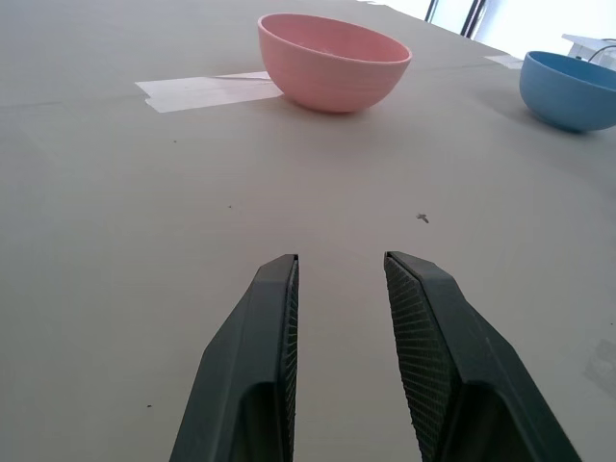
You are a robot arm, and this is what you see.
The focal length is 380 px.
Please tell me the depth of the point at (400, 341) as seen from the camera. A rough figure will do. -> 9 centimeters.
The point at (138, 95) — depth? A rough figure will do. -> 33 centimeters.
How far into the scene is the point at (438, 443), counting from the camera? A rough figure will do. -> 6 centimeters.
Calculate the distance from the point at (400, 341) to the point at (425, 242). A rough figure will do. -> 16 centimeters.
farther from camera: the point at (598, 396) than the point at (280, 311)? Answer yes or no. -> Yes.
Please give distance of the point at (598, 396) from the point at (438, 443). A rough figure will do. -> 16 centimeters.
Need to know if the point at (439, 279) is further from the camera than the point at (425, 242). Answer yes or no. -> No.
